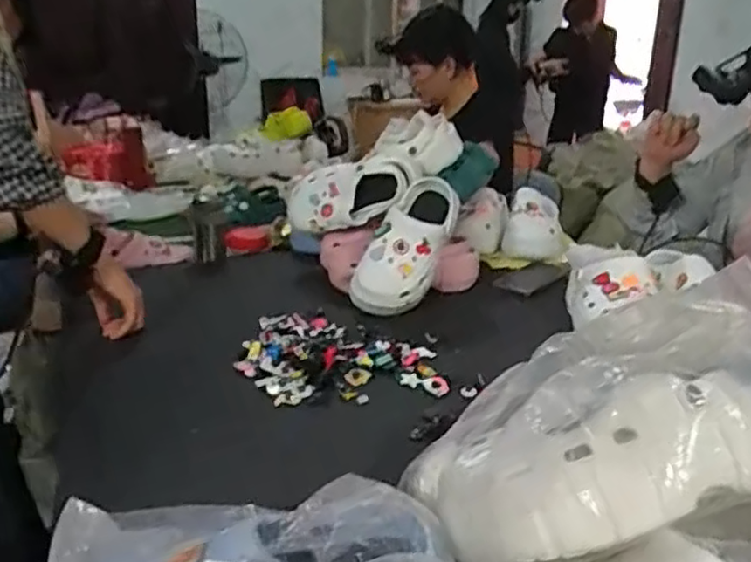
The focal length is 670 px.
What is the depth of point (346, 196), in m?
1.185
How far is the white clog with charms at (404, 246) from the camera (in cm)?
109.9
